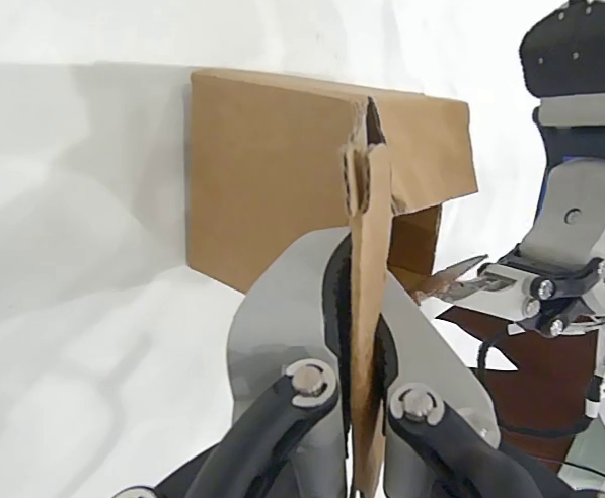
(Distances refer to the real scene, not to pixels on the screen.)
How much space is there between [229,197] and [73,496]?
0.141 m

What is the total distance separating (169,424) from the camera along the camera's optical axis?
0.235 m

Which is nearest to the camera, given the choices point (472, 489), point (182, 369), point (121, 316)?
point (472, 489)

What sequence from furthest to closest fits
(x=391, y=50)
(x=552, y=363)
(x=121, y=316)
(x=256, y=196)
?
(x=552, y=363)
(x=391, y=50)
(x=121, y=316)
(x=256, y=196)

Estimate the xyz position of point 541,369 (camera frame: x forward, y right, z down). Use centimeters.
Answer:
(91.2, 47.7, 24.2)

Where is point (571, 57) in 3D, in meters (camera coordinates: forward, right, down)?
(0.204, 0.118, -0.085)

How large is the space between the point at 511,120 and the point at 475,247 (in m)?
0.130

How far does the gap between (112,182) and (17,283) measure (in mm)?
47

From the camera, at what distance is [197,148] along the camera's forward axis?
7.85 inches

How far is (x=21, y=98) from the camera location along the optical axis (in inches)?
6.21

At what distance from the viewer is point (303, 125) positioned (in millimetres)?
158

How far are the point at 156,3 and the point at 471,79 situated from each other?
0.281 meters

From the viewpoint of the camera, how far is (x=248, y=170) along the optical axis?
18.1 cm

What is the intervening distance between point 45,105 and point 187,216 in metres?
0.069

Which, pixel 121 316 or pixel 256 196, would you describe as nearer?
pixel 256 196

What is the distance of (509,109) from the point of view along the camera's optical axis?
0.456 metres

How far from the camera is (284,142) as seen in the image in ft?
0.543

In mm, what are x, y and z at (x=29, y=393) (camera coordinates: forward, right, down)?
(182, -98, 52)

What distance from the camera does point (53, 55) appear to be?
0.161 meters

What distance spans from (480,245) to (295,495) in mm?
448

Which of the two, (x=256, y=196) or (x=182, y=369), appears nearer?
(x=256, y=196)

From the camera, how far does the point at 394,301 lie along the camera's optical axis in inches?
4.43

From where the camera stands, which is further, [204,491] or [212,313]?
[212,313]
